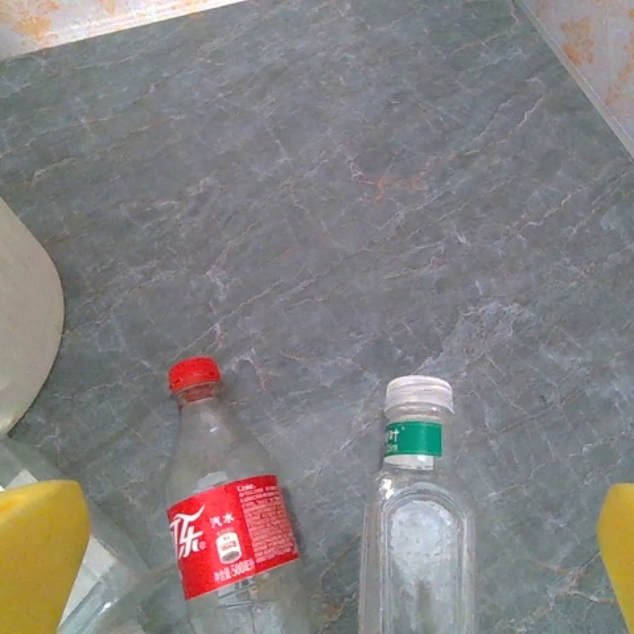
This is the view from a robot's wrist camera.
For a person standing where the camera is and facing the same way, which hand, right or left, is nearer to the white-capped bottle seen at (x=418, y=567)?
right

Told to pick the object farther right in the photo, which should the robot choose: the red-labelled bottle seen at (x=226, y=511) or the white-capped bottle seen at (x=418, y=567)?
the white-capped bottle

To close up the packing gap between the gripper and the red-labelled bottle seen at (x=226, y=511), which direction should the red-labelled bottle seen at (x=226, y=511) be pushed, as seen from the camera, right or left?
right

